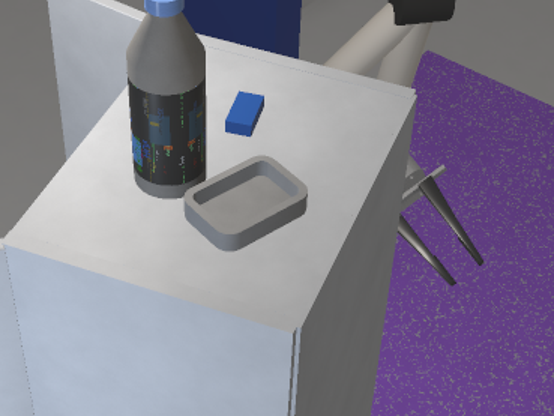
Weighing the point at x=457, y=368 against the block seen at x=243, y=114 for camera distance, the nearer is the block seen at x=243, y=114.
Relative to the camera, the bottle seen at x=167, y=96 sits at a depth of 93.3cm.
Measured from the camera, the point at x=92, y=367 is 102.4cm away.
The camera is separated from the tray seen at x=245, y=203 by 100.1cm.
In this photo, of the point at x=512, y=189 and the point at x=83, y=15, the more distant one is the point at x=512, y=189.
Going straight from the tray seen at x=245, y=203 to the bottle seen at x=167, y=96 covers 12.2cm.
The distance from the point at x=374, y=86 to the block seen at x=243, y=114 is 13.9cm.
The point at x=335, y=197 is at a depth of 101.5cm.
